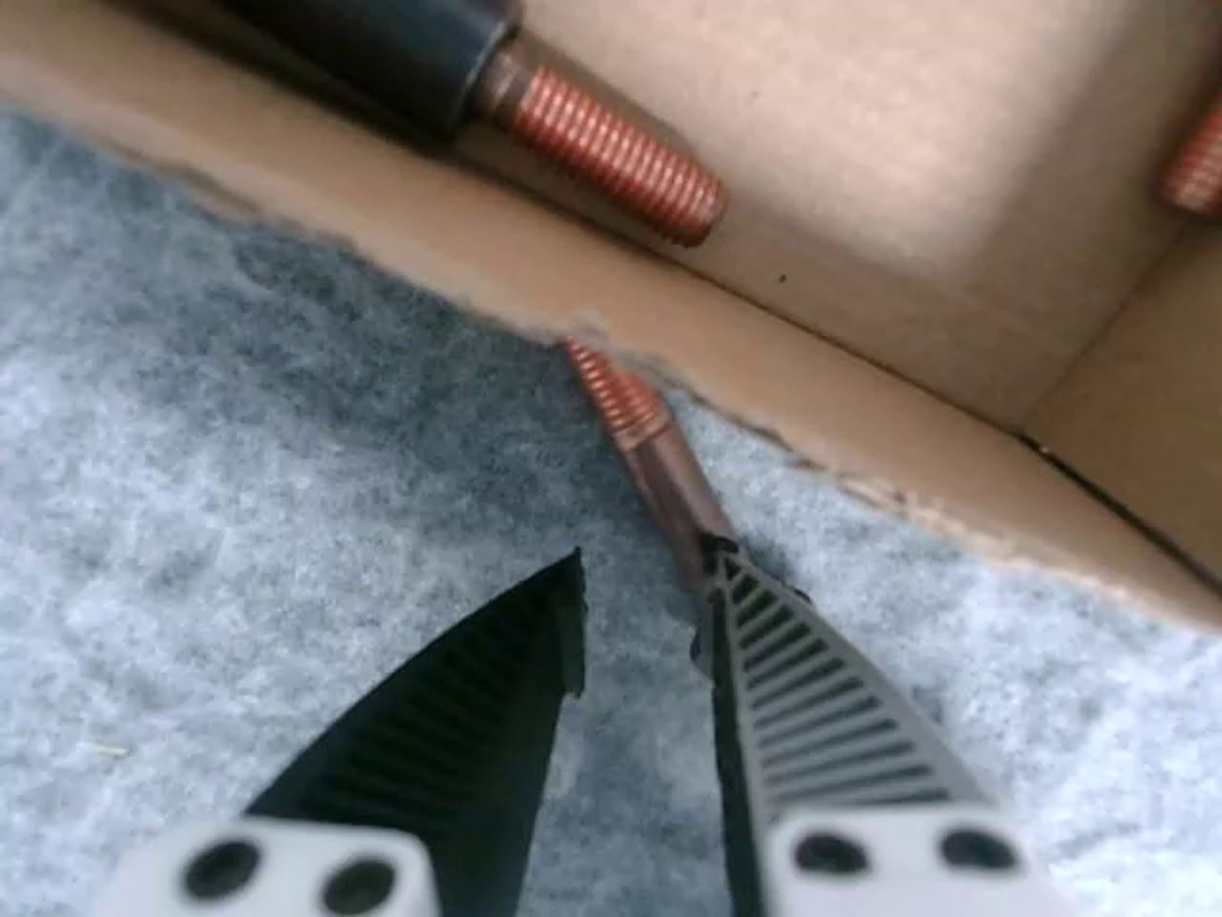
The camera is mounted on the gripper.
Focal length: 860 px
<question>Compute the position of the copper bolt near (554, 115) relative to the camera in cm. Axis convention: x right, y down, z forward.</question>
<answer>[-0.6, -4.0, 9.9]</answer>
